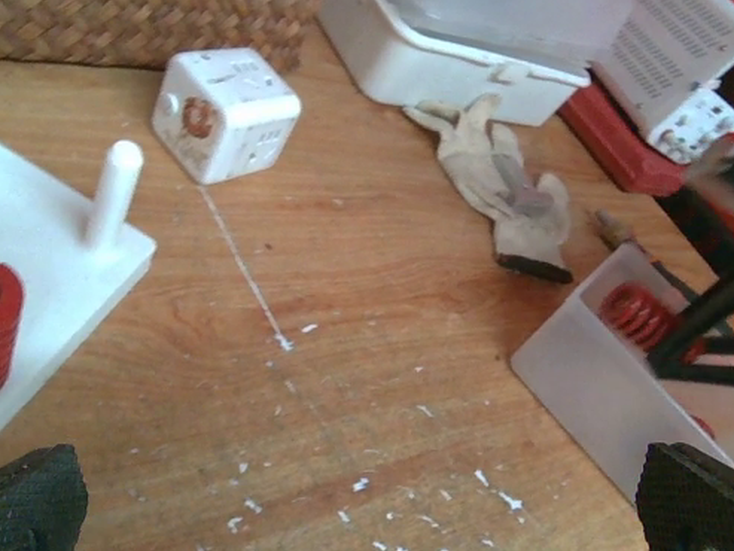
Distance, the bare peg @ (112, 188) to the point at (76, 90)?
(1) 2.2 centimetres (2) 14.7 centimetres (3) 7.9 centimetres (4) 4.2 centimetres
(2)
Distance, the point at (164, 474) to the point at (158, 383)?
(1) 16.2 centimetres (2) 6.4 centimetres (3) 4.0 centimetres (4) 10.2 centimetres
(3)
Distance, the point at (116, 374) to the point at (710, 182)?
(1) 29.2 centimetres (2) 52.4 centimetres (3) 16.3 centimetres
(1)
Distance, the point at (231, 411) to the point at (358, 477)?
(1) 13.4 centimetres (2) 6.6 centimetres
(2)
